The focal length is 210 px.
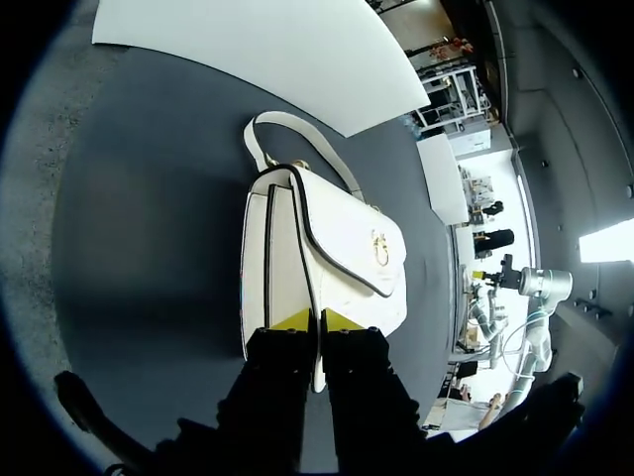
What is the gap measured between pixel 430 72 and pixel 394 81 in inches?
120.08

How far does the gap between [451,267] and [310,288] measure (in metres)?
1.193

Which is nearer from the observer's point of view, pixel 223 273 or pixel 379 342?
pixel 379 342

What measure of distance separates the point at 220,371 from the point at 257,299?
0.229 feet

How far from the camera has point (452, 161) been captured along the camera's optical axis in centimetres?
67.0

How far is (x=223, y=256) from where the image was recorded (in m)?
0.150

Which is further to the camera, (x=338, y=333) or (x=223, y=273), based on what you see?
(x=223, y=273)

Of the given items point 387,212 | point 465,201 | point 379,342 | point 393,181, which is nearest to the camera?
point 379,342

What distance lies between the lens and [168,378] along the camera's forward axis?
95 millimetres

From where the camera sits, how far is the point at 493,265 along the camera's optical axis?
3.830m

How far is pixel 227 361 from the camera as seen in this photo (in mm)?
133

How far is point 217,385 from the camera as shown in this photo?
0.396 ft

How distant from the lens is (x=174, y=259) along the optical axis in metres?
0.121

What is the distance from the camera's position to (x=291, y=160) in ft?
0.709

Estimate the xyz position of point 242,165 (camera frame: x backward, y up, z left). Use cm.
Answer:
(-17.2, 6.4, 6.6)

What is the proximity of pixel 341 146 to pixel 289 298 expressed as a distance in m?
0.253

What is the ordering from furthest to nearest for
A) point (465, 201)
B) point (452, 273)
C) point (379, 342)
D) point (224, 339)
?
point (452, 273) > point (465, 201) > point (224, 339) > point (379, 342)

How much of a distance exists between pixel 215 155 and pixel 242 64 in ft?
0.344

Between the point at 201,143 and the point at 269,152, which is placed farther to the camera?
the point at 269,152

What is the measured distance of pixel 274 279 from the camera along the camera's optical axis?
0.126 metres

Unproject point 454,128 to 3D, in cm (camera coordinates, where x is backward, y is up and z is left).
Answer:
(-337.7, 234.1, -298.2)

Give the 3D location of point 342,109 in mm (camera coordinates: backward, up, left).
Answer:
(-234, 164, -33)

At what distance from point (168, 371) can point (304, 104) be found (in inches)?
11.84
